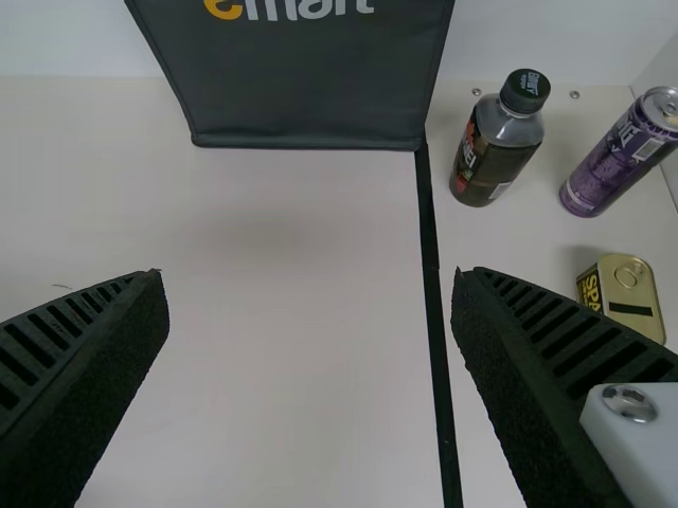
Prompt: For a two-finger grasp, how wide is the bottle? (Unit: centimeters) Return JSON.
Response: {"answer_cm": 7.3}

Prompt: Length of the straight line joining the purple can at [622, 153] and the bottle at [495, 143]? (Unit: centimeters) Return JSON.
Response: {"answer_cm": 13.1}

